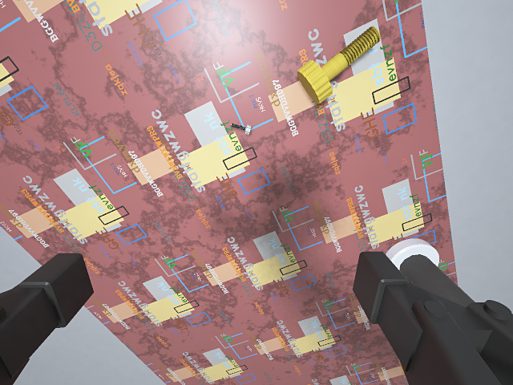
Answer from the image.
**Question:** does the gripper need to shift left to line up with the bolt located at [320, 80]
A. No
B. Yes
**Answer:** A

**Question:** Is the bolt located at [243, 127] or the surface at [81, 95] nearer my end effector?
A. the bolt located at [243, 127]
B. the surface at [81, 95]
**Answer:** A

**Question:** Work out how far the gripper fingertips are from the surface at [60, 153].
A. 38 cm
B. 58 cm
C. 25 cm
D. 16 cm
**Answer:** A

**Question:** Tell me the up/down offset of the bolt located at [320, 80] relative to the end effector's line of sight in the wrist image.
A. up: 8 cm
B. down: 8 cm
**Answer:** A

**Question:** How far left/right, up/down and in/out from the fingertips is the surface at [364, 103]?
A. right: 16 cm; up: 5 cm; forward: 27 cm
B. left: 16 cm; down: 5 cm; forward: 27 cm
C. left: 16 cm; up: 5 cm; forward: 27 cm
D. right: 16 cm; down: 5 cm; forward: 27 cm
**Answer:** A

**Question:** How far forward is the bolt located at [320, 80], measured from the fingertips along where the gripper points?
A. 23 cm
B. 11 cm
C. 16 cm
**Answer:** A

